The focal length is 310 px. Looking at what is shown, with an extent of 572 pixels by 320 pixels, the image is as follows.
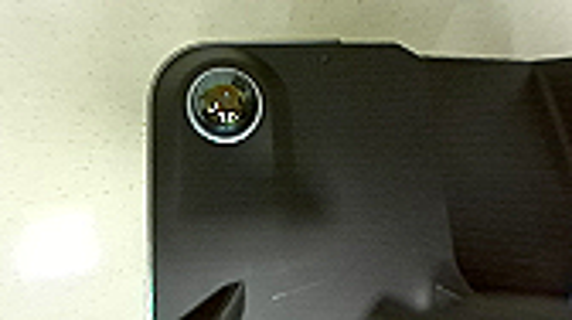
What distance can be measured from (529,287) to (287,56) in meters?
0.292

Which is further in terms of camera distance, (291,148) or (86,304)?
(86,304)

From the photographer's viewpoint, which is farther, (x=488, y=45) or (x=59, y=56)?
(x=488, y=45)

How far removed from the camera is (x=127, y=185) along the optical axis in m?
0.471

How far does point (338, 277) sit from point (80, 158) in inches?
16.85

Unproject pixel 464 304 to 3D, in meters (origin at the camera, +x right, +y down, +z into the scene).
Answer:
(0.106, 0.086, 0.184)

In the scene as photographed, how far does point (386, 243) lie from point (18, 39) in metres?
0.567

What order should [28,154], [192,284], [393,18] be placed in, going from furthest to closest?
[393,18]
[28,154]
[192,284]

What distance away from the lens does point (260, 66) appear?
229mm

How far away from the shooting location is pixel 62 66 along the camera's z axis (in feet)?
1.514

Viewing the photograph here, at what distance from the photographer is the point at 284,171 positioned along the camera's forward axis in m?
0.223

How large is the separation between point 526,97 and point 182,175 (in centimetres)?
35.8

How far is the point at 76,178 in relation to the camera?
45.7cm

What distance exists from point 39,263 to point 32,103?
23.1 centimetres

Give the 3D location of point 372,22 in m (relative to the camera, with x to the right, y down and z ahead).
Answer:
(0.158, -0.251, 0.563)

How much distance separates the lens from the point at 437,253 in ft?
0.762

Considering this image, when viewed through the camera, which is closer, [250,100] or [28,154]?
[250,100]

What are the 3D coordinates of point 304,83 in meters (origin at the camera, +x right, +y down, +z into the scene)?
(0.014, -0.058, 0.236)

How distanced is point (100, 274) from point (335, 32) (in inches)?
21.34

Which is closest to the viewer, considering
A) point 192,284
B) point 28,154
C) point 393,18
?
point 192,284

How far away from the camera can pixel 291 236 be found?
8.55 inches

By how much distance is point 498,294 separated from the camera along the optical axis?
26.2 cm

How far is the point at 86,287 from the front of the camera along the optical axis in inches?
17.78
